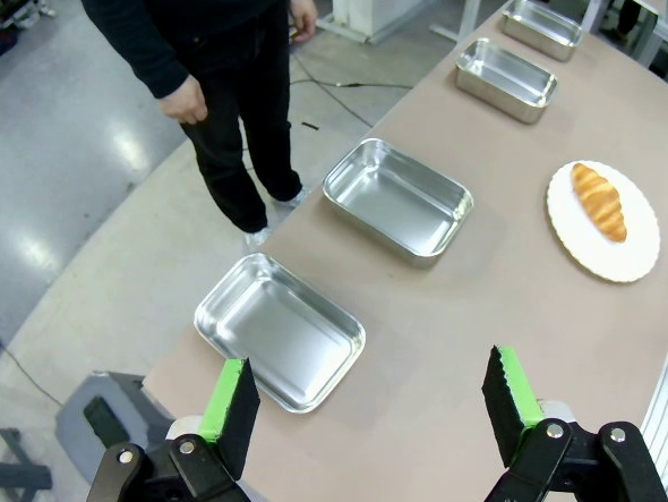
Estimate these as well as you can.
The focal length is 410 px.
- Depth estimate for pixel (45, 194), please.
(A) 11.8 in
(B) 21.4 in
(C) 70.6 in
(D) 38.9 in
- C
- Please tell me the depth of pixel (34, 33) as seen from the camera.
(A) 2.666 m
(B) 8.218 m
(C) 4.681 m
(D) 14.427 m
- A
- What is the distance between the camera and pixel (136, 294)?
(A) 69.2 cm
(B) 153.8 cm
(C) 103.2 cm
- B
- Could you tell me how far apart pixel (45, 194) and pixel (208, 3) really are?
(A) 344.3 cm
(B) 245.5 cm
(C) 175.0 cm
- C
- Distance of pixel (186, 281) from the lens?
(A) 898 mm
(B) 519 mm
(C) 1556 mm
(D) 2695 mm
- C
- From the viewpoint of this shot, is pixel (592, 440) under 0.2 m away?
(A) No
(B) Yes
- B
